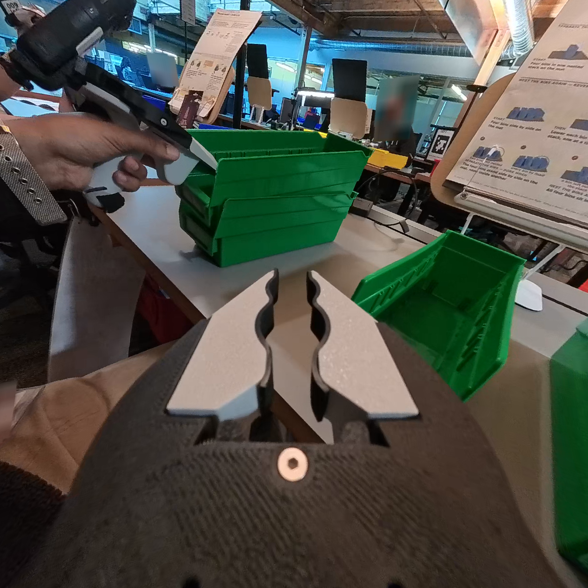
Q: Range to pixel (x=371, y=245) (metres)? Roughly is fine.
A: 0.55
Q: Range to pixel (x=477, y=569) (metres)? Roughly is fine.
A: 0.04
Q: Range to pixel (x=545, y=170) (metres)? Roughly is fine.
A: 0.39
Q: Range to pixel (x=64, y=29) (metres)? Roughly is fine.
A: 0.21
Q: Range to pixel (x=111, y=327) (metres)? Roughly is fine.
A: 0.73
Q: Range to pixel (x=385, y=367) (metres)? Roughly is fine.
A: 0.08
